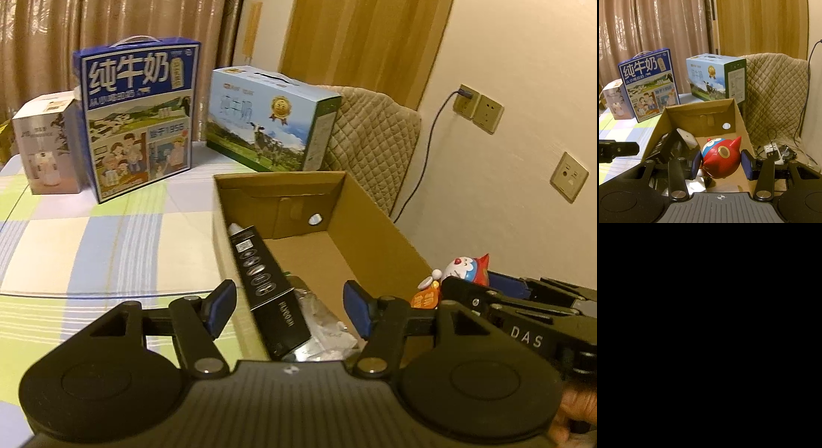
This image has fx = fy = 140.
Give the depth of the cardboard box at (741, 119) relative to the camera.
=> 33.2 cm
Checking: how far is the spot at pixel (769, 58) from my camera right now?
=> 65.4 cm
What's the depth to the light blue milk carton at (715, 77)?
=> 55.4 cm
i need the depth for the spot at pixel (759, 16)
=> 57.8 cm
